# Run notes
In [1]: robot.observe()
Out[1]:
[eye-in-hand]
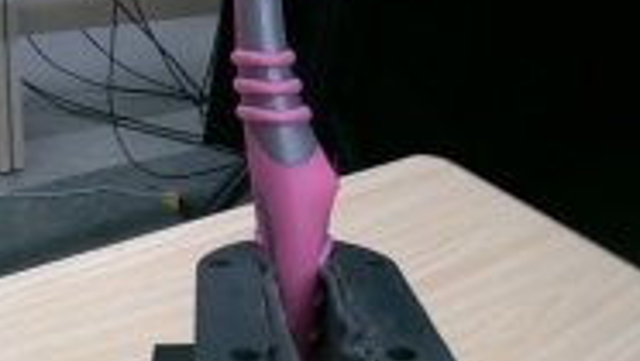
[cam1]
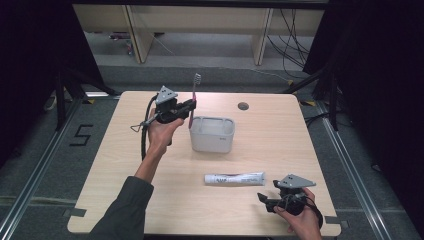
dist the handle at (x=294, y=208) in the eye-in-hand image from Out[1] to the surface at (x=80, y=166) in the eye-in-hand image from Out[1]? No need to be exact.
roughly 6 feet
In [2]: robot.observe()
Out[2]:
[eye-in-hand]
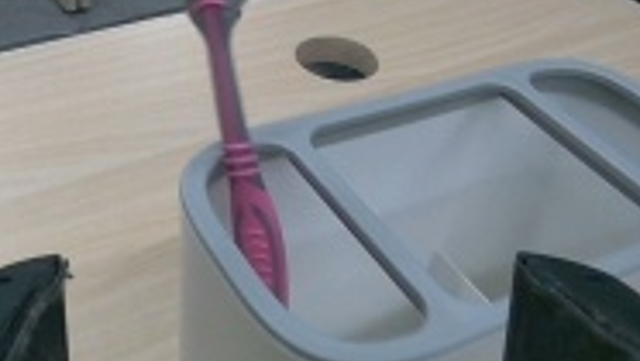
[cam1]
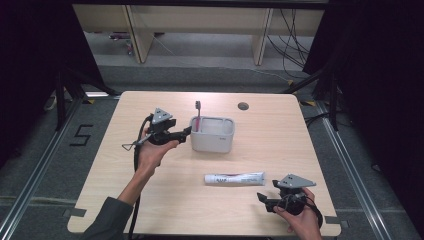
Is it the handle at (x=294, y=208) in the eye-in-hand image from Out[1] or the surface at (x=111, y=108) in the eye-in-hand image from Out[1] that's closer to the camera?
Should be the handle at (x=294, y=208) in the eye-in-hand image from Out[1].
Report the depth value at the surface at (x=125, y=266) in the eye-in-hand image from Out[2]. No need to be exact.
The depth is 1 foot.
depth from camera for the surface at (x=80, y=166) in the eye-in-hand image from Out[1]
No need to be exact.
6 feet, roughly.
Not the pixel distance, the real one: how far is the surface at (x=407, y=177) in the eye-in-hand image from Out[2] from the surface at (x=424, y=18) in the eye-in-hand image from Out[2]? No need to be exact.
Close to 1 foot.
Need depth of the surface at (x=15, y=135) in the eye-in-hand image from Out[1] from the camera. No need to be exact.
6 feet, roughly.
